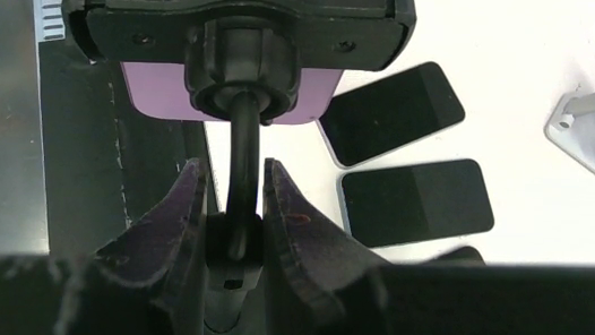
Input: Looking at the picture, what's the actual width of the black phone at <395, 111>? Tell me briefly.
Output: I'd estimate 6.8 cm.
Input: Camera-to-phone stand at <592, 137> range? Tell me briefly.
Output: 50.2 cm, roughly.
